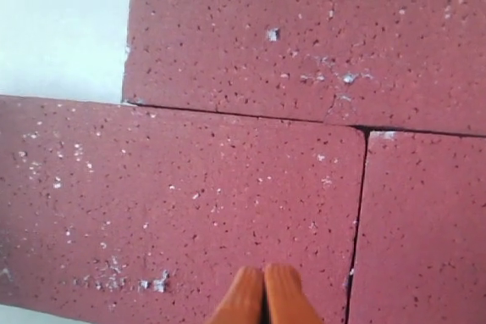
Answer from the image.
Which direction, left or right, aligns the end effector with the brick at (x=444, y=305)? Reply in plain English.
In this image, the brick at (x=444, y=305) sits on the gripper's right.
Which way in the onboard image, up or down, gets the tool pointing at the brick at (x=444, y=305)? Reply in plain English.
The gripper, to aim squarely at the brick at (x=444, y=305), must move in the image down.
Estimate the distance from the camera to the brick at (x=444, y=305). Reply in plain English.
From where the picture was taken, the brick at (x=444, y=305) is about 18.8 centimeters away.
